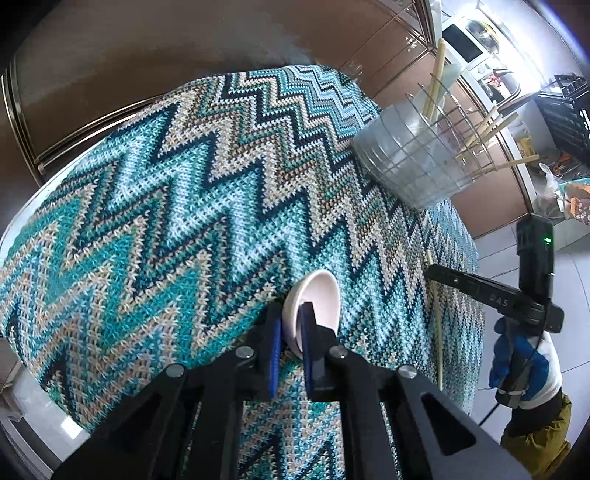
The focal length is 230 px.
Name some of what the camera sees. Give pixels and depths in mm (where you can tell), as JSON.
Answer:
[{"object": "teal zigzag knitted cloth", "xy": [166, 221], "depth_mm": 107}, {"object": "white ceramic soup spoon", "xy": [318, 306]}]

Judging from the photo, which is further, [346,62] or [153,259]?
[346,62]

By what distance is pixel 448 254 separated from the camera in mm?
305

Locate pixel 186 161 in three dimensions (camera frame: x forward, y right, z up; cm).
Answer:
(12.4, -6.6, 5.4)

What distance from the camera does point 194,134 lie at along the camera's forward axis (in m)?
0.132

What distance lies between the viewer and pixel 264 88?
0.196m

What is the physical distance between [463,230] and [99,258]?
23.98 inches

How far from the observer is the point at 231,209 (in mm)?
131

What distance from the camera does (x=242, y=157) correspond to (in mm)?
150

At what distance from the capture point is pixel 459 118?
17.4 cm

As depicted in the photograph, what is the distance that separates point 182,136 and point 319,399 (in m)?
0.164

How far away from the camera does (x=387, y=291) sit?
0.606ft

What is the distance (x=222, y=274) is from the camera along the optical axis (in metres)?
0.115

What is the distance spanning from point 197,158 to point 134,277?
84 millimetres

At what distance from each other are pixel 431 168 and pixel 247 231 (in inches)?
8.14

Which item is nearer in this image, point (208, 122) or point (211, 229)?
point (211, 229)

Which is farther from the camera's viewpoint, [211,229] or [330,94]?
[330,94]

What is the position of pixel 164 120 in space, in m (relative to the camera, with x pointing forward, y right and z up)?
(0.120, -0.088, 0.088)
